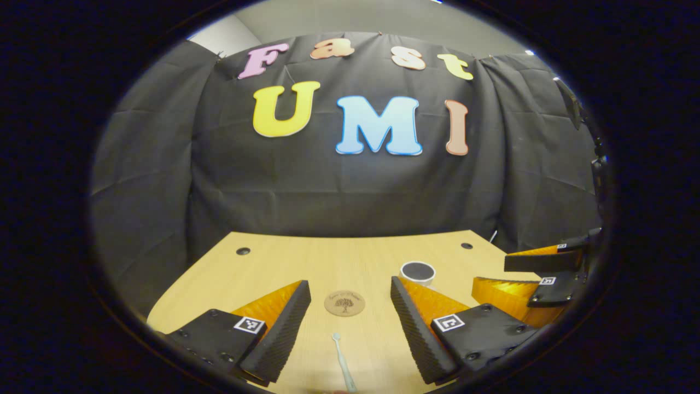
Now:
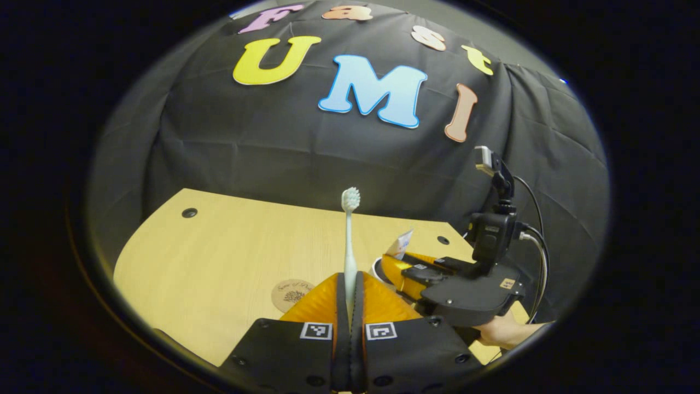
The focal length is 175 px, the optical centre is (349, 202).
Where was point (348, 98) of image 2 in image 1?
[358, 139]
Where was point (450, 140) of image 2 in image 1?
[454, 156]
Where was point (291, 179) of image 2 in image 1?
[326, 215]
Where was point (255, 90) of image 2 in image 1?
[278, 141]
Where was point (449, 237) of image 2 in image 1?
[473, 242]
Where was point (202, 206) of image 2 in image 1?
[253, 245]
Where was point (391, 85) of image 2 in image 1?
[391, 119]
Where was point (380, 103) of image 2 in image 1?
[386, 138]
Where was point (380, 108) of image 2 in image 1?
[387, 142]
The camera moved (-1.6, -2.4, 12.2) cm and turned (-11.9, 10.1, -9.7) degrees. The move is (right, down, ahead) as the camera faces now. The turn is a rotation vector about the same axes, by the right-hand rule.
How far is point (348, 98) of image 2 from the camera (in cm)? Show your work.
Same point in image 1: (358, 139)
Lens distortion: too large to triangulate
Depth by eye ≈ 60.0 cm
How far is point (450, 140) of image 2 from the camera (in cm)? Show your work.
Same point in image 1: (454, 156)
Lens distortion: too large to triangulate
Depth by eye ≈ 74.1 cm
